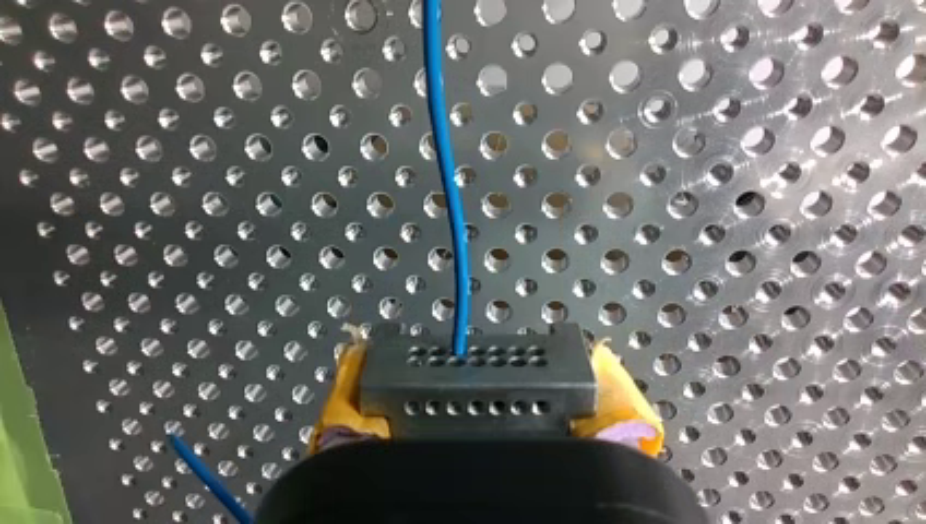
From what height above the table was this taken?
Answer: It's 21.1 cm up.
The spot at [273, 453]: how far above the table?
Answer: Its height is 0.0 cm.
